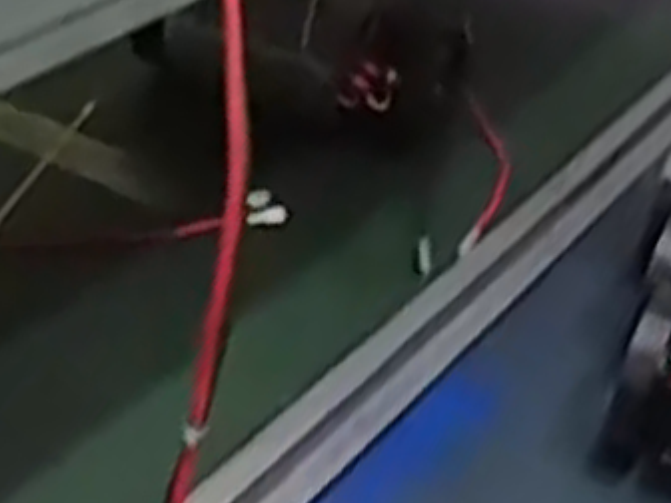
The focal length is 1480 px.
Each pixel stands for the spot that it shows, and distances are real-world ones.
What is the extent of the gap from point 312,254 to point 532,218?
126 mm

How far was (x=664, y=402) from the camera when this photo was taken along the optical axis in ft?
2.203

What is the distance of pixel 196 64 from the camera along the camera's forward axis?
34.54 inches

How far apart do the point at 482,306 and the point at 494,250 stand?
0.227 feet

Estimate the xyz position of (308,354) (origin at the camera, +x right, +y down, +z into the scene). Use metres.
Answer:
(-0.014, 0.054, 0.785)

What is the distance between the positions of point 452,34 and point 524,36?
27.4 cm

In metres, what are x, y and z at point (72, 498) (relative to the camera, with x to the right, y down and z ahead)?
(-0.102, 0.096, 0.576)

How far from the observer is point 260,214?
2.770 feet

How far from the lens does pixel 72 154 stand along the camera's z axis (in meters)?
0.898

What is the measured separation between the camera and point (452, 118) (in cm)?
93.5

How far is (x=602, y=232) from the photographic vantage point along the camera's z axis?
88.2 centimetres

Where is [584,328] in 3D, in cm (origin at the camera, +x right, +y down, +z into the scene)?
(12.9, 4.0, 79.3)

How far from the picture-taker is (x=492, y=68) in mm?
1227

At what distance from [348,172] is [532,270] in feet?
0.427

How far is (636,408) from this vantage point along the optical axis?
0.677 meters

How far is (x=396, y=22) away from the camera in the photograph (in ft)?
3.099
